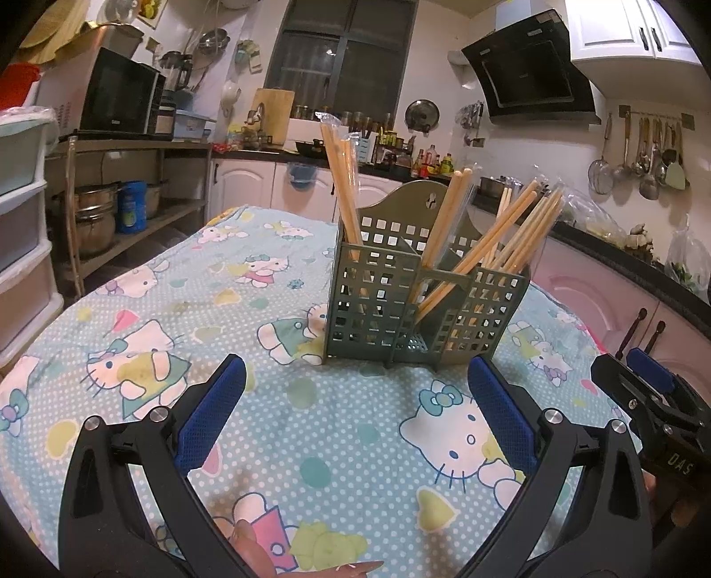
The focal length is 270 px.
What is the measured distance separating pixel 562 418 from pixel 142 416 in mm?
221

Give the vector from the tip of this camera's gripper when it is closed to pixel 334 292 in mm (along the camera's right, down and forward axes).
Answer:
(-15, -28, 79)

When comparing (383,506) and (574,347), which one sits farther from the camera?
(574,347)

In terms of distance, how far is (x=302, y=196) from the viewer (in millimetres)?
1606

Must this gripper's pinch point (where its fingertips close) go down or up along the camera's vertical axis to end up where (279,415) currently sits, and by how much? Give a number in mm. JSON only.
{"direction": "down", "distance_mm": 55}

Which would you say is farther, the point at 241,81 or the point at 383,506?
the point at 241,81

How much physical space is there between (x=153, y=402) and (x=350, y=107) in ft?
7.859

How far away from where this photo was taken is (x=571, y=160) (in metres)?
0.936

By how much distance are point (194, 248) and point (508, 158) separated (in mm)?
1762

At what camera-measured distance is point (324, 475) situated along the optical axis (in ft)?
0.435

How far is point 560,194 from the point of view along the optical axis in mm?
191

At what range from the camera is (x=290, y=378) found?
0.663 feet

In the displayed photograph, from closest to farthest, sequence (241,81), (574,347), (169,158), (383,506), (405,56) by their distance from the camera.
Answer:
(383,506) → (574,347) → (169,158) → (241,81) → (405,56)

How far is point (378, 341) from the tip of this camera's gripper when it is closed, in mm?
105

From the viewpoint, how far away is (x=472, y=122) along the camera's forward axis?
5.719ft

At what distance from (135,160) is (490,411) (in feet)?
5.696

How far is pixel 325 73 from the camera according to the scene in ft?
6.032

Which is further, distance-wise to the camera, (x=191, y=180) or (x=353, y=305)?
(x=191, y=180)

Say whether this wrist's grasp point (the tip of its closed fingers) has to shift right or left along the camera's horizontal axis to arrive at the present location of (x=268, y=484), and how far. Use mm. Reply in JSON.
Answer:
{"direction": "left", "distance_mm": 48}

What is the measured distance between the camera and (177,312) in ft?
0.780

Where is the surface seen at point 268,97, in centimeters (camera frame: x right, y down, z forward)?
(-67.4, -144.3, 169.7)

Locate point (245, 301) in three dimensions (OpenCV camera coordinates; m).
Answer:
(-0.121, 0.020, 0.287)

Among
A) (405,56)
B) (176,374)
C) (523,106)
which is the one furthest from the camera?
(405,56)

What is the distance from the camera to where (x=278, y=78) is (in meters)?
1.793

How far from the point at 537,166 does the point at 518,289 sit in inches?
56.90

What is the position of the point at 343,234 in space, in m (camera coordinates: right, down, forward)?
(-0.008, -0.036, 0.196)

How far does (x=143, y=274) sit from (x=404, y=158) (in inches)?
82.33
